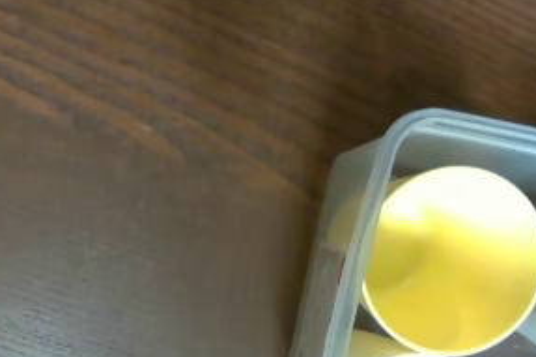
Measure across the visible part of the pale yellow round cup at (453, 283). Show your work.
Physical size ~ 7.5 cm
Endpoints: (437, 355), (480, 169)
Apparent size = sqrt((480 - 437)**2 + (355 - 169)**2) = 191 px
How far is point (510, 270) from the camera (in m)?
0.25
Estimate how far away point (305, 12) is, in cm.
30.7
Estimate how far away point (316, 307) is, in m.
0.27
